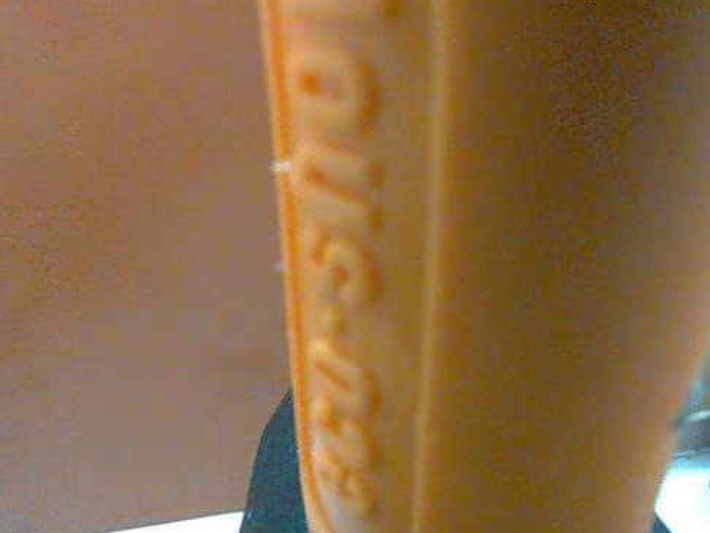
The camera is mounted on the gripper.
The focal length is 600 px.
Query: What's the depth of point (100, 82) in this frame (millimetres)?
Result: The camera is 655mm from point (100, 82).
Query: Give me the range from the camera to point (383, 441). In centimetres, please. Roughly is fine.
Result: Estimated at 6cm.
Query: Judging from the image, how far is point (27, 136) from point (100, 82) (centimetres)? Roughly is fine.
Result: Straight line: 11cm.
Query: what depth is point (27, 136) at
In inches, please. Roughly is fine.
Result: Depth: 27in.
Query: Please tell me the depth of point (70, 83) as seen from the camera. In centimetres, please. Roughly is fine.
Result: It's roughly 65cm from the lens.
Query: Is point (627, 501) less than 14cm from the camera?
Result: Yes
